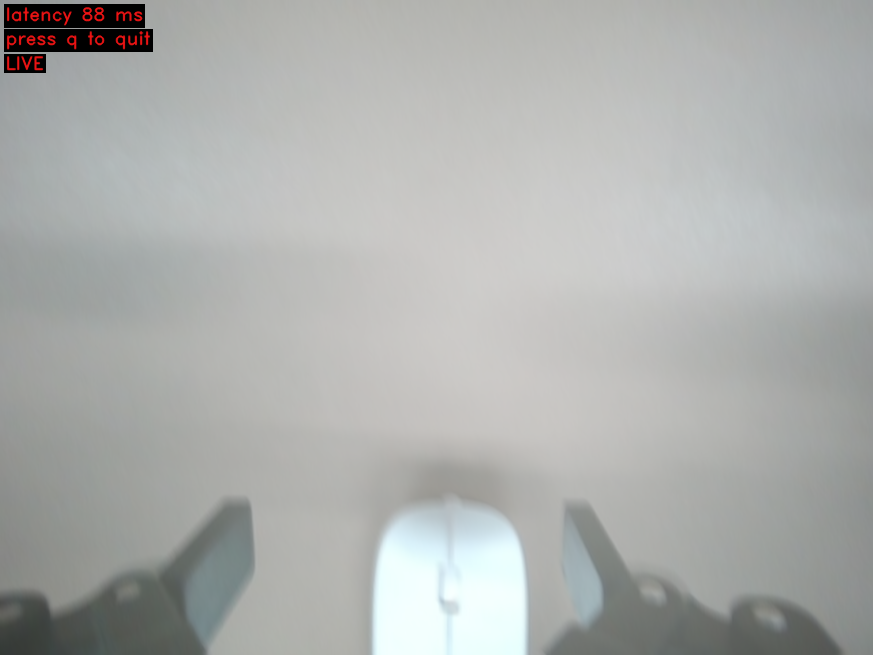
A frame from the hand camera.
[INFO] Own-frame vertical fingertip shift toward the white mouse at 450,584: down
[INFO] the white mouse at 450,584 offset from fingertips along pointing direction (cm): 2.3
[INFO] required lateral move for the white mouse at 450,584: right
